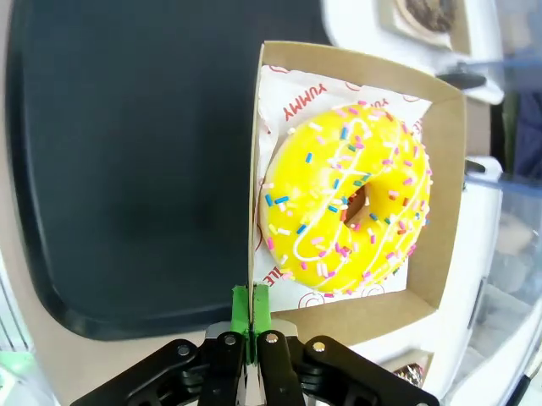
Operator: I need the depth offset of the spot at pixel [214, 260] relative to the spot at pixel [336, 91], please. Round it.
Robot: 12 cm.
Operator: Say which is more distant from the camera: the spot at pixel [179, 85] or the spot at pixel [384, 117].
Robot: The spot at pixel [179, 85].
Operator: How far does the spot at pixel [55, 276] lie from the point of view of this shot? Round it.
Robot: 21 cm.
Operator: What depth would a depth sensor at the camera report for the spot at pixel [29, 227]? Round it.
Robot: 19 cm.
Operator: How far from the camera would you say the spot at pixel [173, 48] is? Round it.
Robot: 21 cm.
